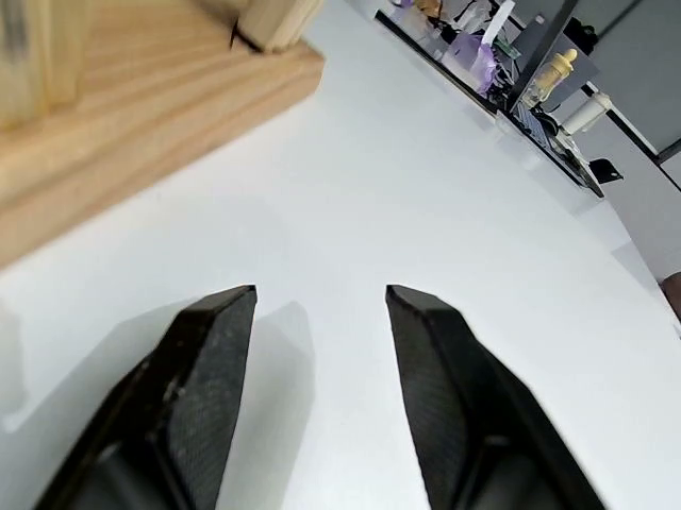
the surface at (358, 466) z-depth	103 mm
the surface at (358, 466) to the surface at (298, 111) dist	203 mm
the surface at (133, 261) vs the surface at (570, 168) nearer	the surface at (133, 261)
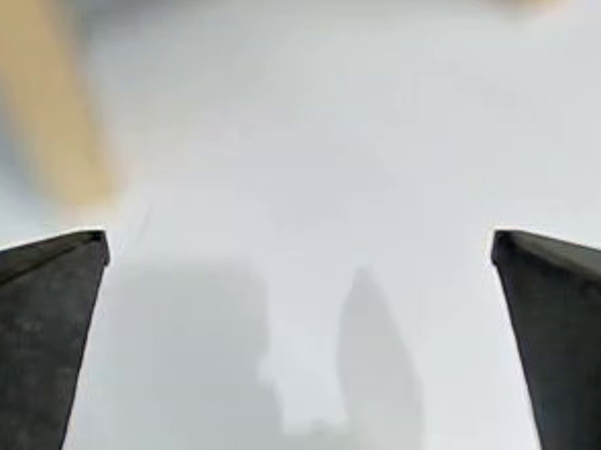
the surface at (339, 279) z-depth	169 mm
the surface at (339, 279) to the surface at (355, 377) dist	27 mm
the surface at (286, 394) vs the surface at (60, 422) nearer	the surface at (60, 422)
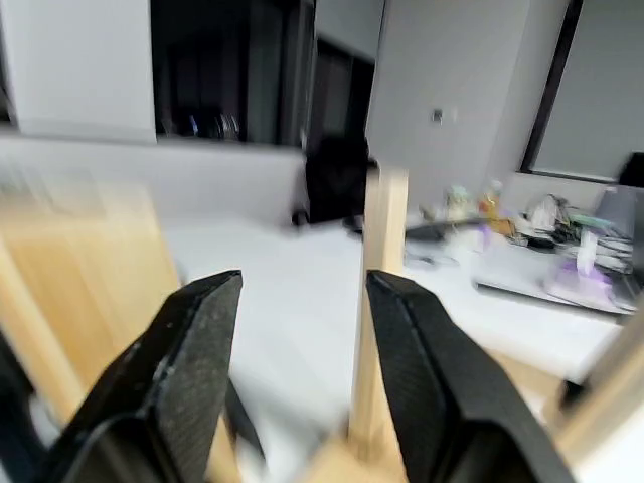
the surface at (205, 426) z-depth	71 mm
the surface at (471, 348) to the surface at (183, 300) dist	64 mm
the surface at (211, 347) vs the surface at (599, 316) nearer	the surface at (211, 347)
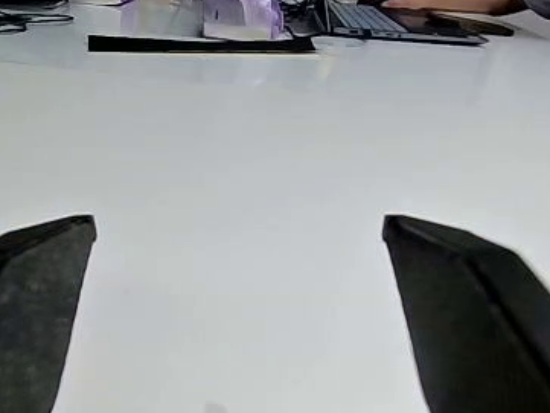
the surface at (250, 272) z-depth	193 mm
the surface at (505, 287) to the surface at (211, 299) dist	128 mm
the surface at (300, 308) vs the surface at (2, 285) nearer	the surface at (2, 285)
